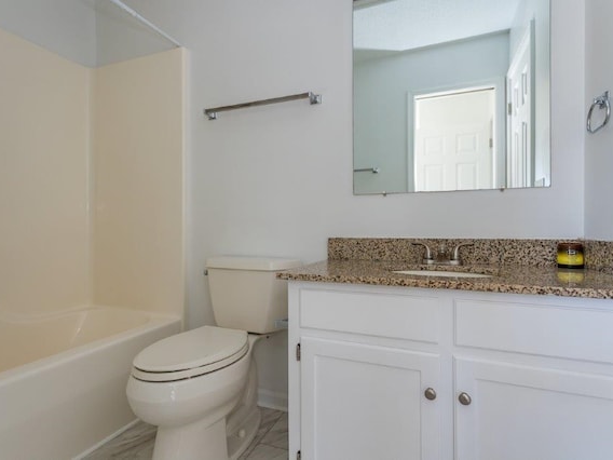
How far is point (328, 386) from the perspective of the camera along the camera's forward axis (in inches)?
44.7

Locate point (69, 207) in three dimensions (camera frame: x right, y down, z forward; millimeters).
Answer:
(-1446, -135, 2131)

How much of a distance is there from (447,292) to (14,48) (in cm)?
239

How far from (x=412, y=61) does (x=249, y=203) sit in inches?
40.3

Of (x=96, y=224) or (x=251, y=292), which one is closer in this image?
(x=251, y=292)

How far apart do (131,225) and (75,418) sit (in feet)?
3.51

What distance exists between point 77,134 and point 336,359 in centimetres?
210

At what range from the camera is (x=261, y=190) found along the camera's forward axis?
1.84 meters

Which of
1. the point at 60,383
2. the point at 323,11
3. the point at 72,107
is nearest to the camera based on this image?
the point at 60,383

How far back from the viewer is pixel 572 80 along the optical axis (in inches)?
53.0

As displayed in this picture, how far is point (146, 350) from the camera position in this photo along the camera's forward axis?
1.34 m

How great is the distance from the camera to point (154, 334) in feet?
5.83

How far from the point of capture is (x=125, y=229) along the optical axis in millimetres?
2136

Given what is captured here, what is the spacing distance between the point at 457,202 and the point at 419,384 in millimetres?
790

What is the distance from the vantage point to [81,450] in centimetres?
145

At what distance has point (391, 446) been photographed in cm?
106

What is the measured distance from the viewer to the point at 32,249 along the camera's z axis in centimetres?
194

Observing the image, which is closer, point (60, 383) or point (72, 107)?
point (60, 383)

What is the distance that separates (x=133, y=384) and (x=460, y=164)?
59.1 inches

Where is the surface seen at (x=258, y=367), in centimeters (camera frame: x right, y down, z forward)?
(-26, 73, 187)

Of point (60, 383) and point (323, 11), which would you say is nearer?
point (60, 383)

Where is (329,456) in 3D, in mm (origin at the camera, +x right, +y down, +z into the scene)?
(74, 728, 1141)

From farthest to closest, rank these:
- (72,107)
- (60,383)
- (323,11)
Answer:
(72,107)
(323,11)
(60,383)
